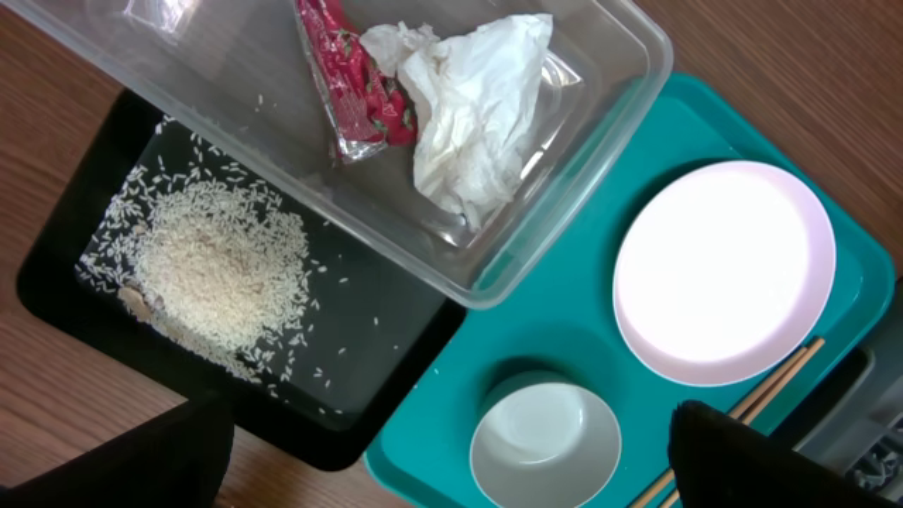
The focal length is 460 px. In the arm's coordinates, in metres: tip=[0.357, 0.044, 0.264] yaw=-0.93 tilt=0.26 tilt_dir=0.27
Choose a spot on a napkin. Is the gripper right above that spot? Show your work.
Napkin: at (473, 106)
Where the gripper would land: (418, 226)
Offset right in the image ≈ 0.033 m
Offset up in the image ≈ 0.085 m
Image right, in the arm's axes = (cos(yaw), sin(yaw)) = (cos(-0.93), sin(-0.93)) = (0.598, -0.802)
Image up, in the arm's axes = (-sin(yaw), cos(yaw)) = (0.802, 0.598)
Move = offset right × image right + offset up × image up = 0.033 × (0.598, -0.802) + 0.085 × (0.802, 0.598) = (0.088, 0.024) m
Target = tip + move = (0.357, 0.044) + (0.088, 0.024) = (0.445, 0.068) m
Length of the move = √(0.088² + 0.024²) = 0.091 m
Lined up (within 0.02 m)? 0.091 ≥ 0.02, so no
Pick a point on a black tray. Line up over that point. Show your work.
Black tray: at (85, 275)
Where the gripper would land: (418, 226)
Offset right in the image ≈ -0.256 m
Offset up in the image ≈ -0.040 m
Image right, in the arm's axes = (cos(yaw), sin(yaw)) = (cos(-0.93), sin(-0.93)) = (0.598, -0.802)
Image up, in the arm's axes = (-sin(yaw), cos(yaw)) = (0.802, 0.598)
Move = offset right × image right + offset up × image up = -0.256 × (0.598, -0.802) + (-0.040) × (0.802, 0.598) = (-0.185, 0.181) m
Target = tip + move = (0.357, 0.044) + (-0.185, 0.181) = (0.172, 0.225) m
Length of the move = √((-0.185)² + 0.181²) = 0.259 m
Lined up before moving (within 0.02 m)? 0.259 ≥ 0.02, so no
